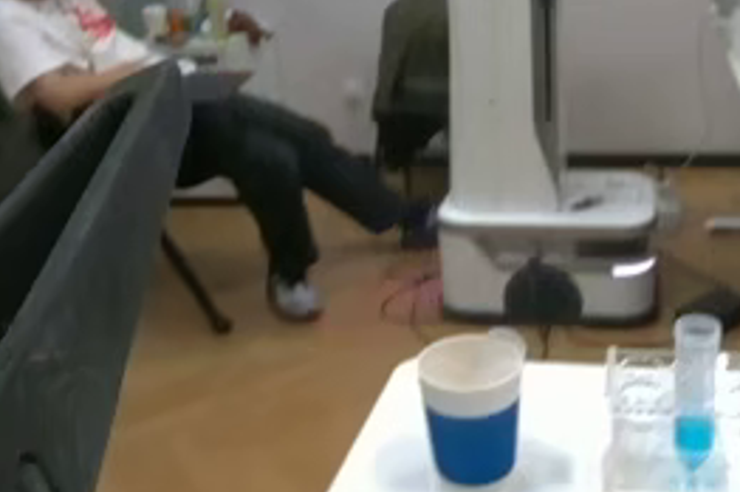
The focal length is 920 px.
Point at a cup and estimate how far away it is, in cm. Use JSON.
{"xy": [473, 363], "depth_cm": 66.9}
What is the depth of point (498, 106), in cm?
230.8
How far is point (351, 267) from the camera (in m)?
2.824
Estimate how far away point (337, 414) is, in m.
2.047
